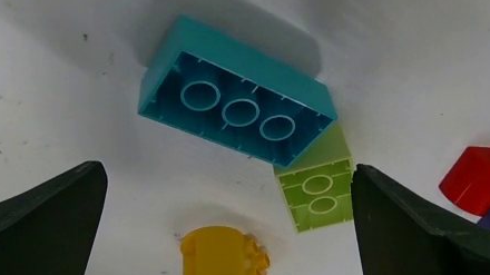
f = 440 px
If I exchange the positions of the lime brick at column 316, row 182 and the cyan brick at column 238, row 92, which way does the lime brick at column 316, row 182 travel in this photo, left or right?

left

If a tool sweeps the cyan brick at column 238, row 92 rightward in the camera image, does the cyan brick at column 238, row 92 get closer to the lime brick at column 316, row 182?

yes

